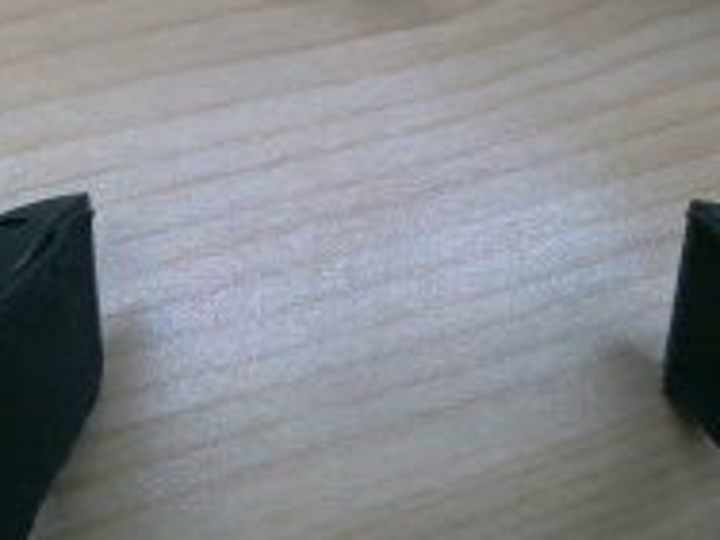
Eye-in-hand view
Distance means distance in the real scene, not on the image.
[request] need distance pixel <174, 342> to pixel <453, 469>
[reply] From pixel <174, 342> to pixel <453, 469> it is 4.0 cm.
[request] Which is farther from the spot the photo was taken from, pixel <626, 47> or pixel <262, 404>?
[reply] Of pixel <626, 47> and pixel <262, 404>, the one farther from the camera is pixel <626, 47>.
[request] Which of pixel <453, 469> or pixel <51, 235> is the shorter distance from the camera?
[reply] The nearer to the camera, of pixel <453, 469> and pixel <51, 235>, is pixel <51, 235>.
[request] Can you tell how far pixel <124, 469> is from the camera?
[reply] The photo places pixel <124, 469> at a depth of 10.6 cm.
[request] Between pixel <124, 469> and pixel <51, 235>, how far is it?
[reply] The distance separating pixel <51, 235> and pixel <124, 469> is roughly 3.9 cm.
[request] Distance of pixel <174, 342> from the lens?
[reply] The photo places pixel <174, 342> at a depth of 11.3 cm.
